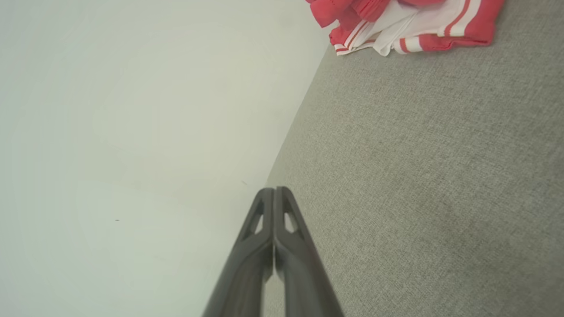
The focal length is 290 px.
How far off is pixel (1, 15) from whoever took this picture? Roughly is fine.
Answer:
0.44 meters.
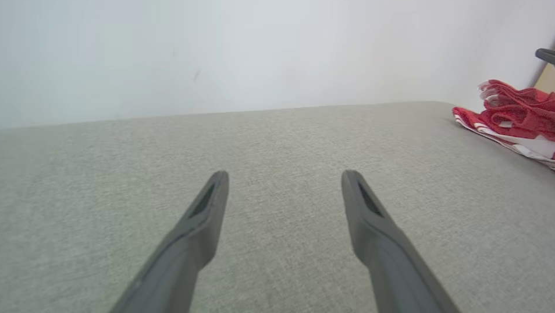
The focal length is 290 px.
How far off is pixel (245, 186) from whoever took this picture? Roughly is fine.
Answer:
0.20 meters.
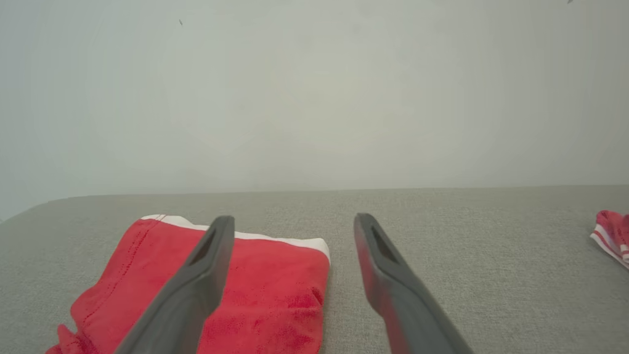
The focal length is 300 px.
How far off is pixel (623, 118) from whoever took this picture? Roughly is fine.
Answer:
0.41 meters.
